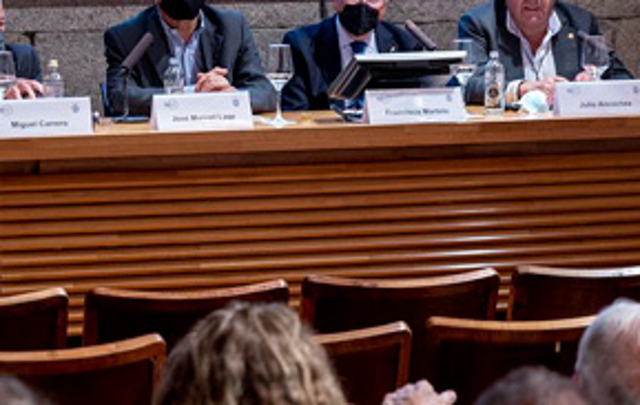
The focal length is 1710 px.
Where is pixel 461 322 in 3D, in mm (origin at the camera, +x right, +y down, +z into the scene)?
(268, 225, 3251)

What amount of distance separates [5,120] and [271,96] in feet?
3.97

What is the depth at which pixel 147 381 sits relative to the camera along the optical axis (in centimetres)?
316

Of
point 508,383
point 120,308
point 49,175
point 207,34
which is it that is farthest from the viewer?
point 207,34

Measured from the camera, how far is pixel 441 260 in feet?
15.9

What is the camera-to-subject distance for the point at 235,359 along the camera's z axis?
210 cm

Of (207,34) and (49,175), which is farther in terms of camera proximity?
(207,34)

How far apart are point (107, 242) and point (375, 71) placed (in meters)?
0.88

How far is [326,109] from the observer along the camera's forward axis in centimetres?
570

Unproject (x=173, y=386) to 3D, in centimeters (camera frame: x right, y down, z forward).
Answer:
(-18, 23, 213)

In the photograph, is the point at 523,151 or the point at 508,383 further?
the point at 523,151

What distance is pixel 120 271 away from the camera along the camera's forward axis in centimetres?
462

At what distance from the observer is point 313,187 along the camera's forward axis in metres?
4.73

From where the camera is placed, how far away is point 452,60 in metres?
4.80

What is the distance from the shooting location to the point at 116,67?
5612 millimetres

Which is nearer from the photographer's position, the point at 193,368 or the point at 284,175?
the point at 193,368

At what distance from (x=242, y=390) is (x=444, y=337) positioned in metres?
1.19

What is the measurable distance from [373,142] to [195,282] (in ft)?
2.02

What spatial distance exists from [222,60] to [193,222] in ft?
3.92

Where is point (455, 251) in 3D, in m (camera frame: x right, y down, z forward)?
(0.38, 0.14, 4.85)

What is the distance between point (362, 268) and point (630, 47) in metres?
2.59

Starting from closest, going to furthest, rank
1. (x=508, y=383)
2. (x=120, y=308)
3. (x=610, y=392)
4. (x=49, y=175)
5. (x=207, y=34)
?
1. (x=508, y=383)
2. (x=610, y=392)
3. (x=120, y=308)
4. (x=49, y=175)
5. (x=207, y=34)

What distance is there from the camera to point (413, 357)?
3924 millimetres
